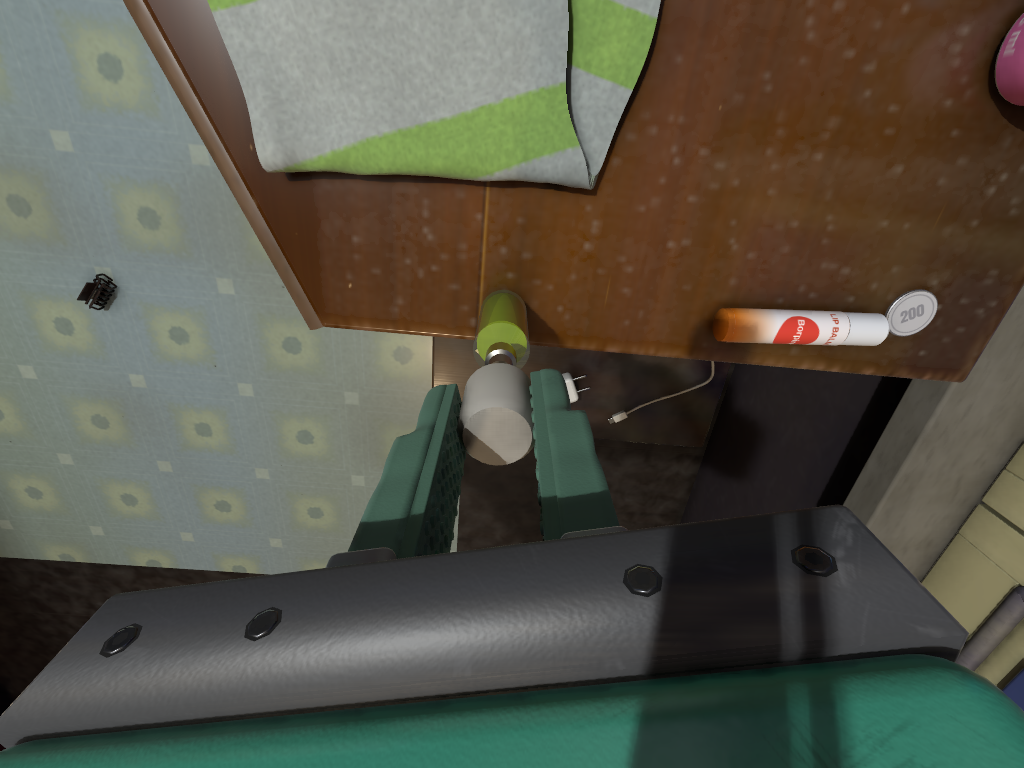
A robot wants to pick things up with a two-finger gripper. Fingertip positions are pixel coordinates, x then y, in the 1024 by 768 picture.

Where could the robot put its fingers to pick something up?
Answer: [[782, 356], [804, 286]]

